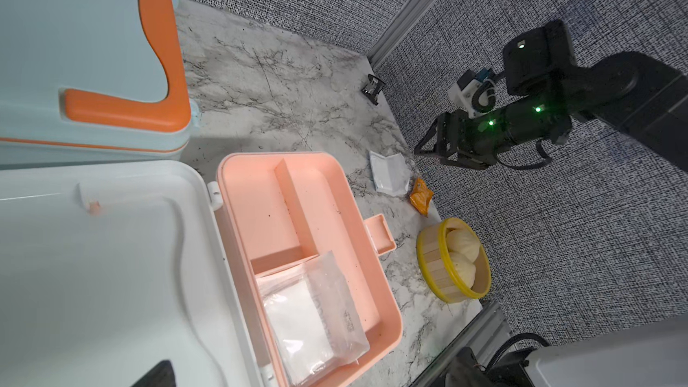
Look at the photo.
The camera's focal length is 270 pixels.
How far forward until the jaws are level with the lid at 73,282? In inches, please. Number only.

3.1

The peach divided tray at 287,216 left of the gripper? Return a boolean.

True

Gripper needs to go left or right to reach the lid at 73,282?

left

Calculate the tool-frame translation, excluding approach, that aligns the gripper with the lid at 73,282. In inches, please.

6.0 left, then 1.1 down

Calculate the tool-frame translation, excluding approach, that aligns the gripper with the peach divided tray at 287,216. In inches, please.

0.7 left, then 1.5 down

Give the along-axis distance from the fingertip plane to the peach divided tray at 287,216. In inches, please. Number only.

7.6

